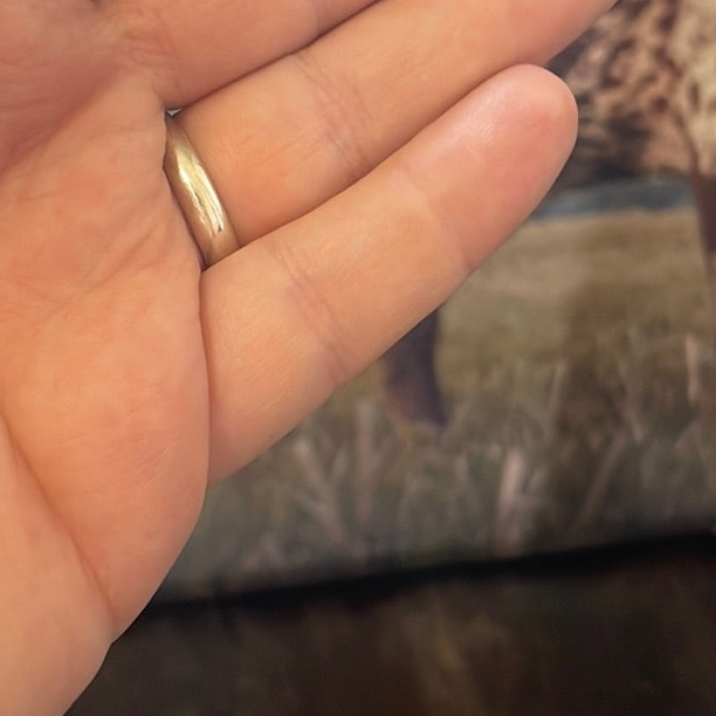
shallower of the spot at <308, 589> and the gold ring:
gold ring
the spot at <624, 160> camera depth (mm):
266
the spot at <224, 433> depth from viewpoint (mm):
180
real distance the spot at <624, 160> to the gold ring at <197, 197> (mm):
111
the spot at <632, 317> z distance from camera (mm):
274
direct distance the spot at <224, 433>–the spot at <308, 589> (mm):
101
